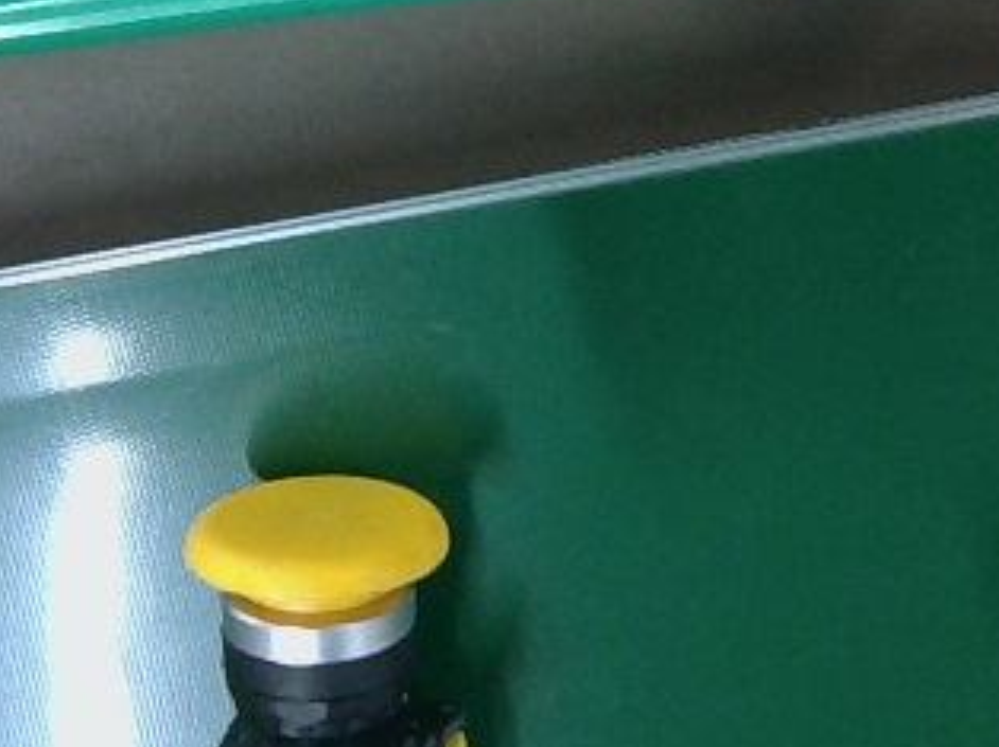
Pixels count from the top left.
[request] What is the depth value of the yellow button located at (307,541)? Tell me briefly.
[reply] In this image, the depth of the yellow button located at (307,541) is roughly 22.0 cm.
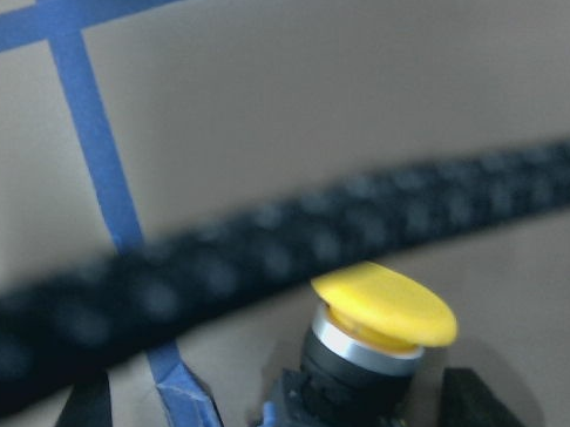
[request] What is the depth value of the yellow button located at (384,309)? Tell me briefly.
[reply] In this image, the depth of the yellow button located at (384,309) is roughly 13.4 cm.
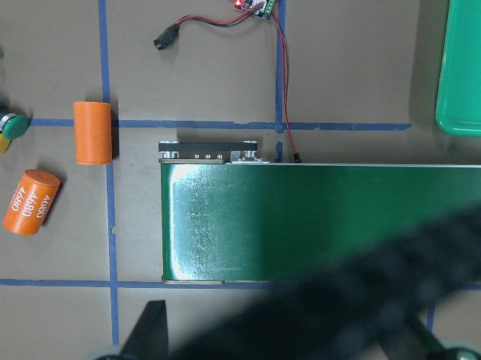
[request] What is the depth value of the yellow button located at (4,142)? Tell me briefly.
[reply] In this image, the depth of the yellow button located at (4,142) is roughly 47.6 cm.
